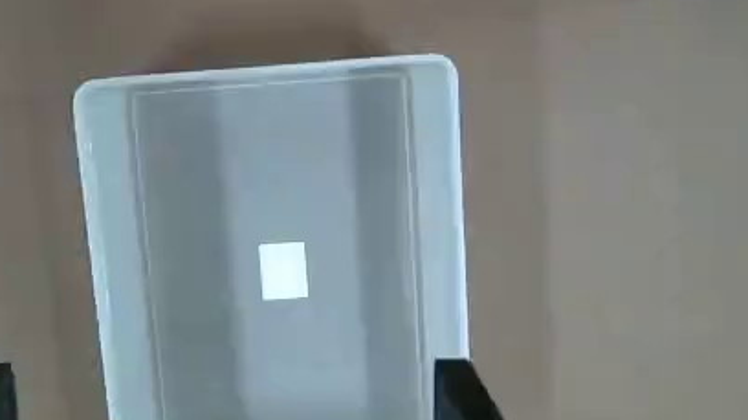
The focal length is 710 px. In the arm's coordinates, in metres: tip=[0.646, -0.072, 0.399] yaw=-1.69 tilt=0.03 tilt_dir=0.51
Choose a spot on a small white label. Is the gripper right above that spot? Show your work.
Small white label: at (281, 259)
Going straight down, the gripper lands at: (271, 144)
Gap right in the picture ≈ 0.007 m
Gap up in the picture ≈ -0.090 m
Picture right, in the arm's axes = (cos(yaw), sin(yaw)) = (cos(-1.69), sin(-1.69)) = (-0.119, -0.993)
Picture up, in the arm's axes = (-sin(yaw), cos(yaw)) = (0.993, -0.119)
Move = gap right × picture right + gap up × picture up = 0.007 × (-0.119, -0.993) + (-0.090) × (0.993, -0.119) = (-0.090, 0.004) m
Goal = tip + move = (0.646, -0.072) + (-0.090, 0.004) = (0.556, -0.068) m
Length of the move = √((-0.090)² + 0.004²) = 0.090 m
Lined up (within 0.02 m)? 0.090 ≥ 0.02, so no
